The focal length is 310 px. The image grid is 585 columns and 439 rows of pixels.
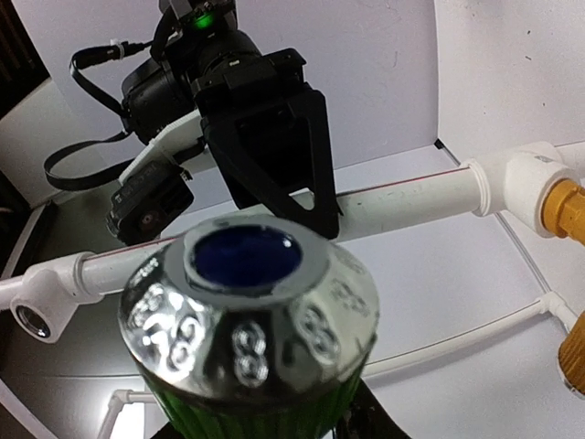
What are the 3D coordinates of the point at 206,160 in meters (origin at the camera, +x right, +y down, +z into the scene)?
(-0.051, -0.035, 0.196)

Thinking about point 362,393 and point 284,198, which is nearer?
point 362,393

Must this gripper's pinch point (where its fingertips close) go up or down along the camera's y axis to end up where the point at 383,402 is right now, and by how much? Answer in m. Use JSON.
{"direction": "down", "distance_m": 0.286}

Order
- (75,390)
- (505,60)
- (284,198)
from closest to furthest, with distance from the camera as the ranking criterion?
(284,198) → (505,60) → (75,390)

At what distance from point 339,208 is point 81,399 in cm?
99.0

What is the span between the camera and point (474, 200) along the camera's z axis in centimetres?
13.9

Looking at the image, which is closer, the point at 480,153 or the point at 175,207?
the point at 175,207

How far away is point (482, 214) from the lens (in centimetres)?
14.3

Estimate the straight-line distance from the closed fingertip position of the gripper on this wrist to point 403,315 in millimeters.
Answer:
558

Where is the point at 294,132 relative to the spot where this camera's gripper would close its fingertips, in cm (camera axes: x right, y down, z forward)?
(0.5, -9.5, 6.8)

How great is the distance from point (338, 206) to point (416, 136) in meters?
0.850

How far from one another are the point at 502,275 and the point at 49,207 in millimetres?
2243

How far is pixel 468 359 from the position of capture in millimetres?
468

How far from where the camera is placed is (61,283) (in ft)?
0.509

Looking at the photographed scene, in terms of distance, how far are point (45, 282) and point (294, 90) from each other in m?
0.187

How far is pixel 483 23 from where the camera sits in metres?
0.433

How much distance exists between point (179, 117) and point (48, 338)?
188 mm

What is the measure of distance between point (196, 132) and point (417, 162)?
2.709 ft

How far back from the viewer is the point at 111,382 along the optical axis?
27.31 inches

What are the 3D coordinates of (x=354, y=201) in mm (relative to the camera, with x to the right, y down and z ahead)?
(33, -6, 144)

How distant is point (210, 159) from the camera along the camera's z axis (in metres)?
0.196

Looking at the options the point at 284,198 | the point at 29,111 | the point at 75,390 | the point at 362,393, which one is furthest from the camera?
the point at 29,111

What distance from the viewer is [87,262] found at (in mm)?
160

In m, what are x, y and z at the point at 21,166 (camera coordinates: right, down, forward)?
(-1.629, -0.291, 1.435)

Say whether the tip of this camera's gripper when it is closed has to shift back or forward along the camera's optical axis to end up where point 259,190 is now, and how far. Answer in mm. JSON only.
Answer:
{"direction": "forward", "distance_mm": 50}

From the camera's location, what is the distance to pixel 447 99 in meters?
0.706

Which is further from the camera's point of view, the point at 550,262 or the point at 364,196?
the point at 550,262
